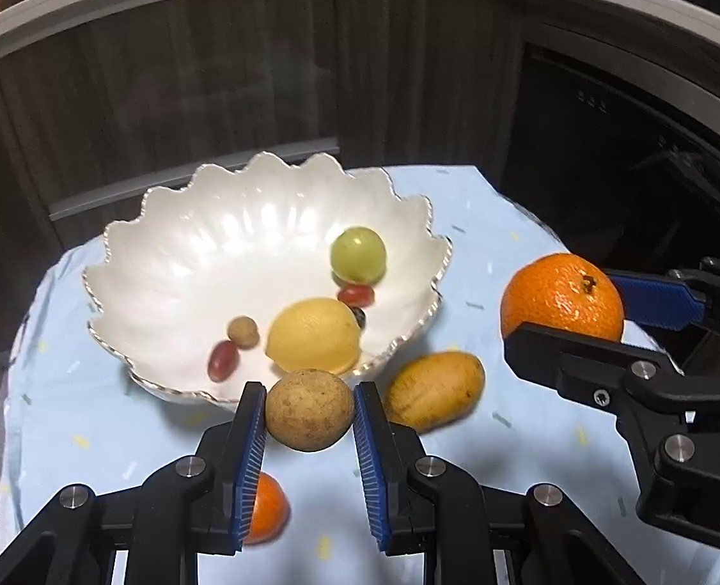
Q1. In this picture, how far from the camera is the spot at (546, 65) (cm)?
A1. It's 61.9 centimetres away.

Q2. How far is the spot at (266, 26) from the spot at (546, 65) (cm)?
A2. About 53.1 centimetres.

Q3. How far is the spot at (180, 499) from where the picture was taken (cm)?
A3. Somewhere near 6.4 centimetres.

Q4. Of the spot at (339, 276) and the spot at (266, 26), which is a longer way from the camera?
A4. I think the spot at (266, 26).

